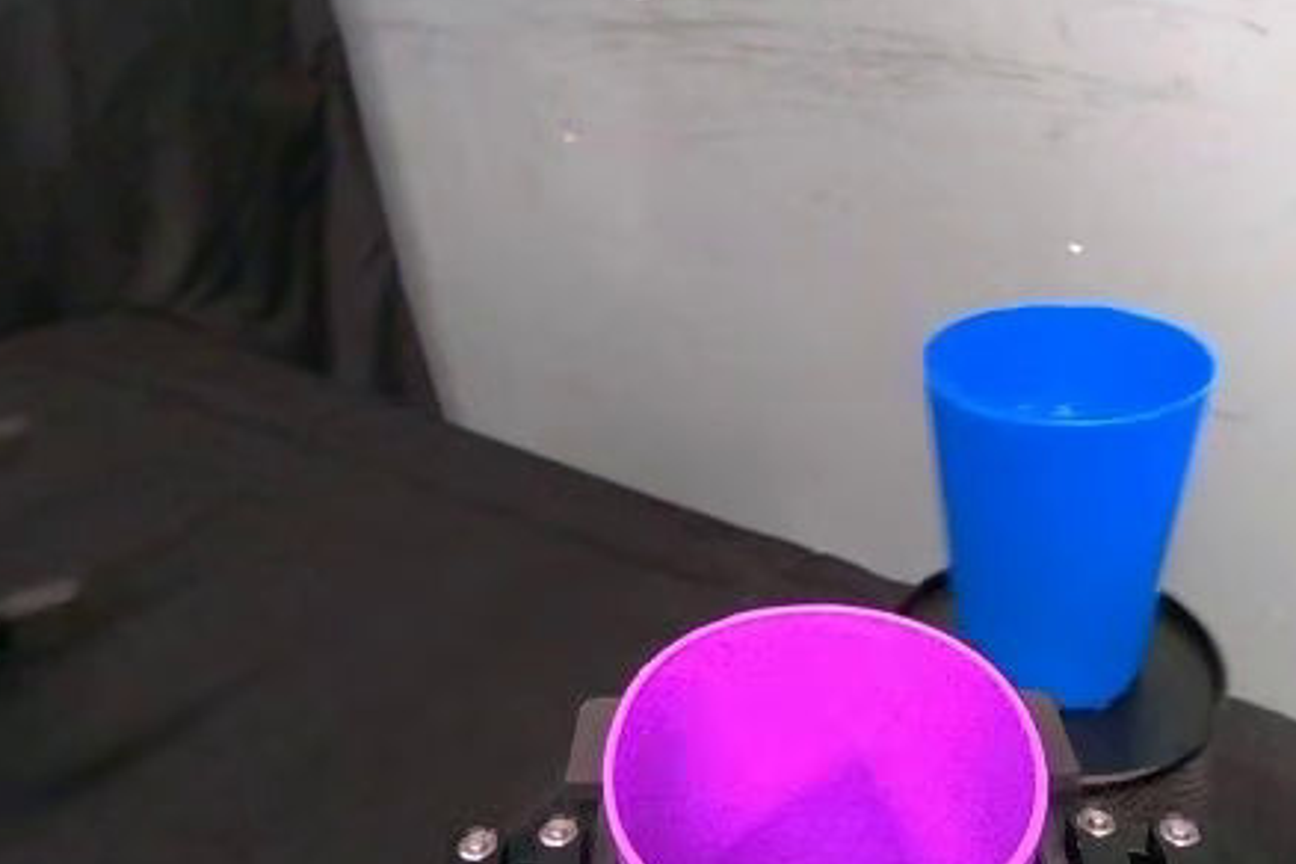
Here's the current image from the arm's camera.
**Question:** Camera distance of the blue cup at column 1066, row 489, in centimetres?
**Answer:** 23.9 centimetres.

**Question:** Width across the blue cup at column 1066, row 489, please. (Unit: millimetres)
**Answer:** 50 millimetres.

